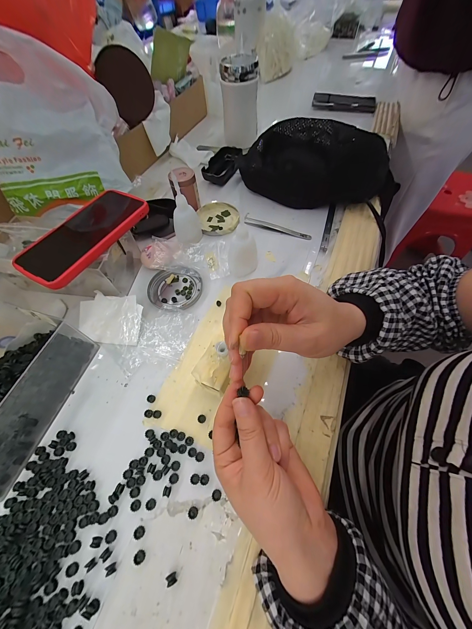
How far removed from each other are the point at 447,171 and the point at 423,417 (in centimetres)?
79.9

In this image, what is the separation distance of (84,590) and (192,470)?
0.12m

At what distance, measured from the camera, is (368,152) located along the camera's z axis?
0.35 metres

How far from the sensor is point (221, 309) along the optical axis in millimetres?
319

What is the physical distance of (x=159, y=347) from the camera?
0.938 ft

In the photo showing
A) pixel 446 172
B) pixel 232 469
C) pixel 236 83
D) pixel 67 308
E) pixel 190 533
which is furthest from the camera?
pixel 446 172

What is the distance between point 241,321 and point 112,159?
1.341ft

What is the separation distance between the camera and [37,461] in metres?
0.23

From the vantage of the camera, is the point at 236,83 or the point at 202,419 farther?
the point at 236,83

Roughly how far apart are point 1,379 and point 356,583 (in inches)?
14.15

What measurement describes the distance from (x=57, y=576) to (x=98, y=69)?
71.5 centimetres

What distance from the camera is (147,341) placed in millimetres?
287

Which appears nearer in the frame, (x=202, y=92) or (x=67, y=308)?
(x=67, y=308)

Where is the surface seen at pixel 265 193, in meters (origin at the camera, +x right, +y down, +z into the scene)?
(0.056, -0.233, 0.432)

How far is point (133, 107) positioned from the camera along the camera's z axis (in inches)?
17.88

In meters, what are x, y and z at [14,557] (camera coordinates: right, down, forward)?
(-0.195, 0.214, 0.198)

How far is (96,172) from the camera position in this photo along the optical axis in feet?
1.25

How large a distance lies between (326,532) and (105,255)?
13.75 inches

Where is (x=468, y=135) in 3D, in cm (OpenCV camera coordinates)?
(58.6, -45.3, 56.7)

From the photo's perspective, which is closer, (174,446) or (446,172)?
(174,446)

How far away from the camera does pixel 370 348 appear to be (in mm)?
228

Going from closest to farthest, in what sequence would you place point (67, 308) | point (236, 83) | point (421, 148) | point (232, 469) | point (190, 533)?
point (232, 469)
point (190, 533)
point (67, 308)
point (236, 83)
point (421, 148)

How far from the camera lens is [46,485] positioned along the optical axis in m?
0.22
